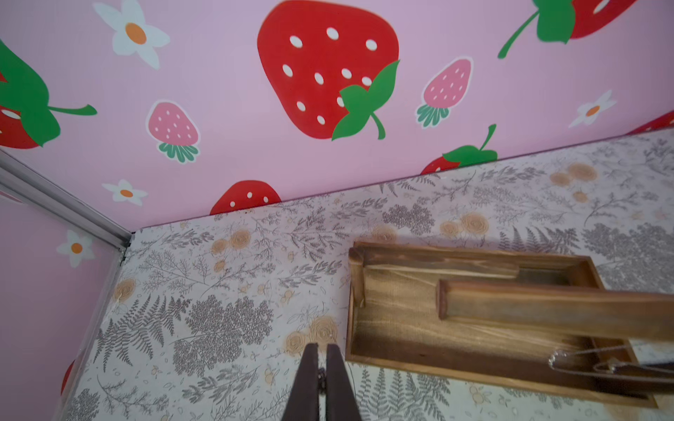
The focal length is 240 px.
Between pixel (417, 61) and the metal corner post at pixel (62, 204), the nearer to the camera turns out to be pixel (417, 61).
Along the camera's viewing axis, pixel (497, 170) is 0.420 metres out.
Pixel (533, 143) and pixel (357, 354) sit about 0.470 metres from each other.
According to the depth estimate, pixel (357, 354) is 0.306 metres from the camera.
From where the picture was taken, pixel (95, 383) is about 0.346 metres away.
